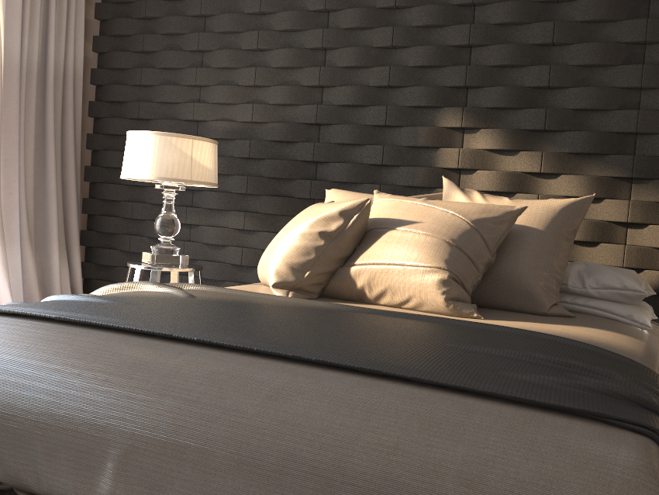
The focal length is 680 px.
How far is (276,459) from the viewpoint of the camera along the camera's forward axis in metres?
1.23

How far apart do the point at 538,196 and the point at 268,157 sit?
149 centimetres

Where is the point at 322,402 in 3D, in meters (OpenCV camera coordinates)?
(-0.01, 0.29, 1.30)

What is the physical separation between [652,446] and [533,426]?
210mm

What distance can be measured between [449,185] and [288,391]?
1.67 meters

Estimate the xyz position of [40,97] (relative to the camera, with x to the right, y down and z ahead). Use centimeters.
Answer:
(-168, -88, 415)

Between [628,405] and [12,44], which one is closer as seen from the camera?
[628,405]

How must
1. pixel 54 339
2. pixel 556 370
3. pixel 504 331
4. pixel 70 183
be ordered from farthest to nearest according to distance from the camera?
pixel 70 183 → pixel 504 331 → pixel 54 339 → pixel 556 370

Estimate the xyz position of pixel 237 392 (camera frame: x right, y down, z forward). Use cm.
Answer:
(-18, 29, 136)

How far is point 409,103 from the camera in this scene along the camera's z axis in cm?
340

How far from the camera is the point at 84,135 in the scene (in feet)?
14.7

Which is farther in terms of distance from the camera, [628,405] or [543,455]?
[628,405]

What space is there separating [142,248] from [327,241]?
6.86 feet

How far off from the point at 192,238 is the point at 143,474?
2.80 m

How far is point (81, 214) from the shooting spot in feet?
14.8

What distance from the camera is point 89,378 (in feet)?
4.90

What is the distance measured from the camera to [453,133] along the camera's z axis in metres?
3.32

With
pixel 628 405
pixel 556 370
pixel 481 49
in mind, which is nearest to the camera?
pixel 628 405

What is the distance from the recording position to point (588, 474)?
1072 millimetres

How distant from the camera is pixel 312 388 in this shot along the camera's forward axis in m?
1.35

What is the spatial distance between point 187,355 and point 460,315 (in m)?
1.00

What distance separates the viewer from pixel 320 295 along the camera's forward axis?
249 cm

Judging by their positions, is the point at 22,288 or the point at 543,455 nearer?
the point at 543,455
